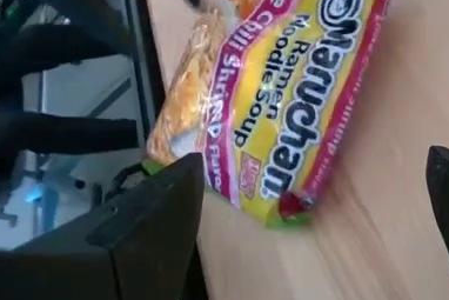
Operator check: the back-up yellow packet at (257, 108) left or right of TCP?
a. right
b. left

b.

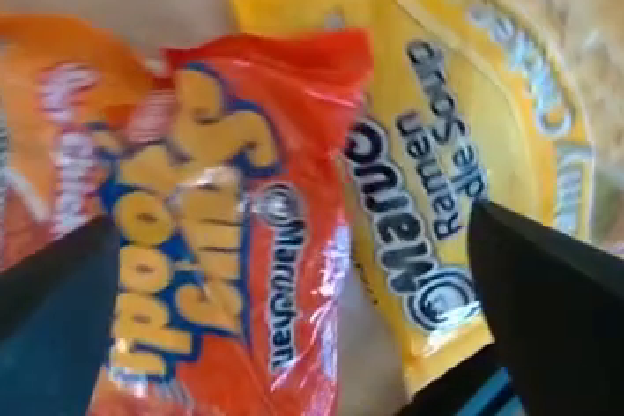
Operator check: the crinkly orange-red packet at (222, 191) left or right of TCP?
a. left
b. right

a.

